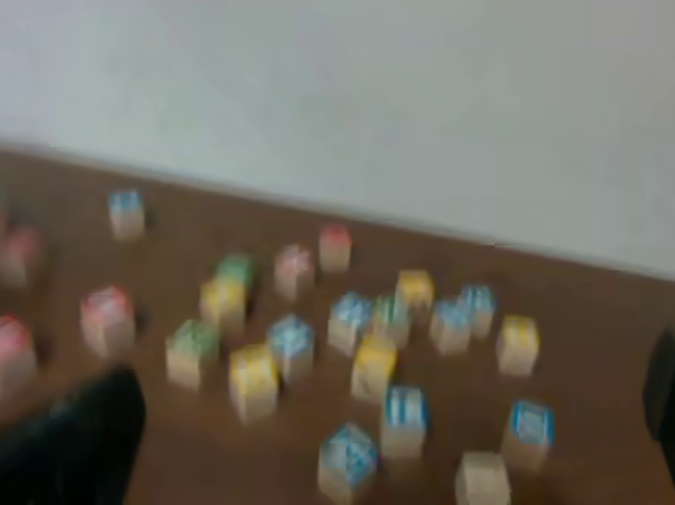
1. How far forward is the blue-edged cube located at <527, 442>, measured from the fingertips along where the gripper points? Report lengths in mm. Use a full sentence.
In the pointing direction, the distance still to close between the jaws and the blue-edged cube located at <527, 442> is 199 mm.
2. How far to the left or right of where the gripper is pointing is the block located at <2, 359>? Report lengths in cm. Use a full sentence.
The TCP must translate sideways to align with the block located at <2, 359>, by 28.2 cm left.
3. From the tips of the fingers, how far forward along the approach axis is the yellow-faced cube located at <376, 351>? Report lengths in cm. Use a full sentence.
The forward offset of the yellow-faced cube located at <376, 351> from the gripper's fingertips along the tool axis is 26.0 cm.
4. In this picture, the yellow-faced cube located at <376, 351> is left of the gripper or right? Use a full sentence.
To grasp the yellow-faced cube located at <376, 351>, the jaws have to slide left.
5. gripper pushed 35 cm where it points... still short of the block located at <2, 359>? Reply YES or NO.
NO
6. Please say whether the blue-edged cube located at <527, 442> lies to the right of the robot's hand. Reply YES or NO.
YES
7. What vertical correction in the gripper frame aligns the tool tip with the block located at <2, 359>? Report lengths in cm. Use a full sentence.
The gripper's vertical error to the block located at <2, 359>, expressed in its own frame, is 16.5 cm down.
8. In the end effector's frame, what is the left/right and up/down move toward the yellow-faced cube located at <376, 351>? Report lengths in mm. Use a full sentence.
To center the yellow-faced cube located at <376, 351> on the tool axis, the gripper moves 14 mm left and 194 mm down.
